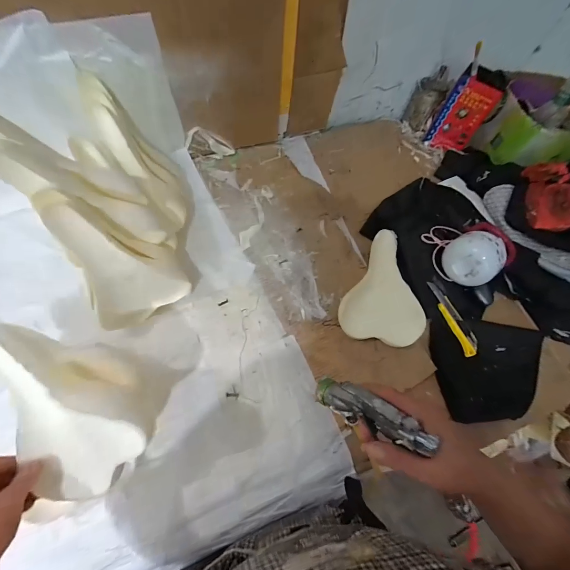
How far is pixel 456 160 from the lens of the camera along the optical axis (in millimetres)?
874

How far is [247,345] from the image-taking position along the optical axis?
0.601 metres

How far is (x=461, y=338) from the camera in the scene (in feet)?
2.072

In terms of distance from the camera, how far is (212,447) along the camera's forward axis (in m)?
0.530

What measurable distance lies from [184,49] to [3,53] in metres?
0.293

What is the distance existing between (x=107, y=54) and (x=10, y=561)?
2.678 ft

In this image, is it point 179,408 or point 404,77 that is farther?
point 404,77

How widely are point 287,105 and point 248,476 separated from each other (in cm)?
82.1

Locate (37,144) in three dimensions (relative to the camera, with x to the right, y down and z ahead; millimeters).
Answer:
(-348, -196, 422)

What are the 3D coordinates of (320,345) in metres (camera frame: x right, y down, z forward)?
(0.072, 0.122, 0.612)

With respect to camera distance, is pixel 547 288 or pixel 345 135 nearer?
pixel 547 288

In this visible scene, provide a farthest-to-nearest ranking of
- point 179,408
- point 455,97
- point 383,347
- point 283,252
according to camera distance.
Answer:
point 455,97 > point 283,252 > point 383,347 > point 179,408

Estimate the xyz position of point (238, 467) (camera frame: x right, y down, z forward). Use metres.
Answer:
(-0.080, 0.316, 0.522)

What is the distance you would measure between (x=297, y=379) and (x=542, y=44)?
118.8 centimetres

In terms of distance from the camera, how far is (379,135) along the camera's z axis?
2.904ft

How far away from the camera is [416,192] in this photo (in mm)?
747

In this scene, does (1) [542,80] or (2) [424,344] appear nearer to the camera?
(2) [424,344]

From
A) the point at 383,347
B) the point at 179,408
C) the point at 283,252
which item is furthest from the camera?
the point at 283,252

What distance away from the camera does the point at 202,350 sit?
23.20 inches

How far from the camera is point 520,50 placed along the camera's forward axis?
3.062 ft

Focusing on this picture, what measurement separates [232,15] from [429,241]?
597 mm

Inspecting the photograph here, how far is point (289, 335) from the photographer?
2.018ft

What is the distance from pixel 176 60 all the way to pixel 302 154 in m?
0.361
